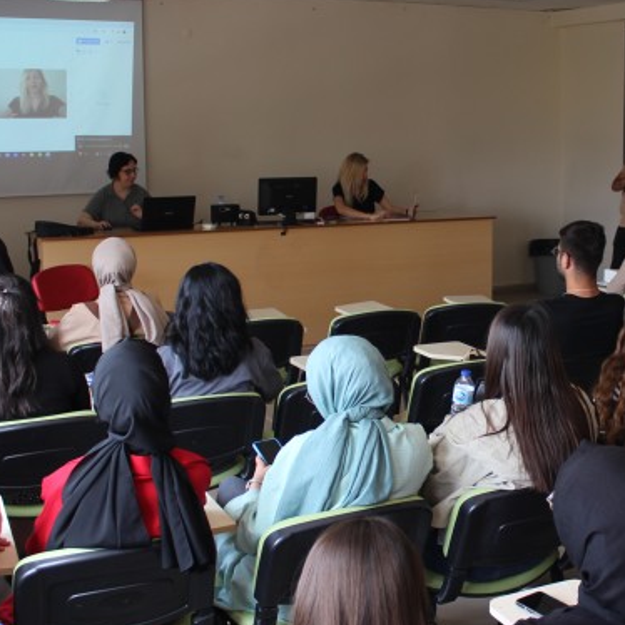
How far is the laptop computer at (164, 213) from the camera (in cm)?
802.3
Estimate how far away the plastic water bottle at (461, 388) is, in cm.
390.0
